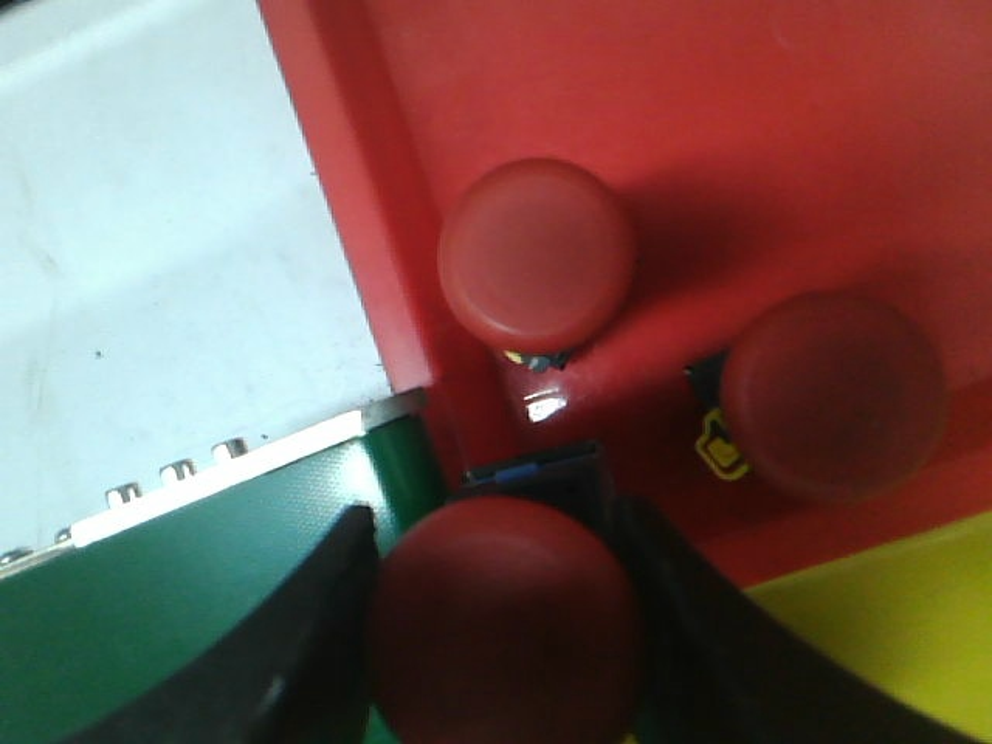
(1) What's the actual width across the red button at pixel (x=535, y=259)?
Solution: 3.7 centimetres
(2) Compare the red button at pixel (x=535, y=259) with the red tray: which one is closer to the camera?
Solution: the red button
